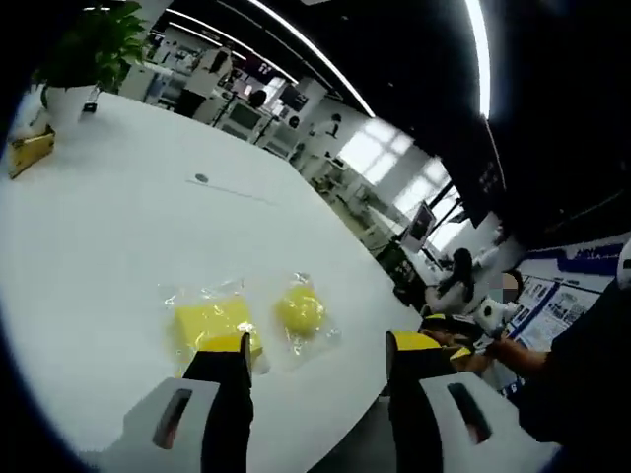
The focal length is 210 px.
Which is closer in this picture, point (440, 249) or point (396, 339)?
point (396, 339)

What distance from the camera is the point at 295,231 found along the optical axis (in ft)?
1.914

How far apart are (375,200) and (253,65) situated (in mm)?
3914

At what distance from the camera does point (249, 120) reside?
213.3cm

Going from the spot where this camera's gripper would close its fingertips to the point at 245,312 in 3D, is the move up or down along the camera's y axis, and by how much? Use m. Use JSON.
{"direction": "down", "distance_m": 0.040}

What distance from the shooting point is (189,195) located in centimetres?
37.2

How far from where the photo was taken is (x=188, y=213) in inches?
13.15

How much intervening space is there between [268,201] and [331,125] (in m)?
3.219

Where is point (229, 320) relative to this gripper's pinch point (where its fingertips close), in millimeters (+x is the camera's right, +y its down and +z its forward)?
(-97, 42, 78)

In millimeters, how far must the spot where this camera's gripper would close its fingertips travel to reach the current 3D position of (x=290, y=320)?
182

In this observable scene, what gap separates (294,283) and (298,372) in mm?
188

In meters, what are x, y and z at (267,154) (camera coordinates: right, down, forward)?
(-0.291, -0.464, 1.087)

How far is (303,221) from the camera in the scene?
676 millimetres

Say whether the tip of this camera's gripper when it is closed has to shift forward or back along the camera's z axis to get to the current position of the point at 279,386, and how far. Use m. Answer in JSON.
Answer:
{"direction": "forward", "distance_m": 0.086}

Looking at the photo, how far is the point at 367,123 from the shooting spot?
16.791ft

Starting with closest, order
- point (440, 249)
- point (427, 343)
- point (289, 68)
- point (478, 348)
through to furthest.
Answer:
point (427, 343) < point (478, 348) < point (440, 249) < point (289, 68)

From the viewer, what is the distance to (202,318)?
7.09 inches

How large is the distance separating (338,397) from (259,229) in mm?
380

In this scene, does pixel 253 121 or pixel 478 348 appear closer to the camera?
pixel 478 348

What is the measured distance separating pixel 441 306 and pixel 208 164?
5.836 ft

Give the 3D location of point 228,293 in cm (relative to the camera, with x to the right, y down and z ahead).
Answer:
(-13.4, 8.3, 27.8)

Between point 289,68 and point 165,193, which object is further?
point 289,68

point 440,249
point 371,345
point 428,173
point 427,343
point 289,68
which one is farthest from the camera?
point 289,68

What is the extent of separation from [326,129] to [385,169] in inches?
85.70

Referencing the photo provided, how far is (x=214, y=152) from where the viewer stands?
2.031 feet

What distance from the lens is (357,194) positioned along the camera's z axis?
5047 mm

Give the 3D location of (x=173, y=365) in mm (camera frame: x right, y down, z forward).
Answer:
(-152, 133, 145)
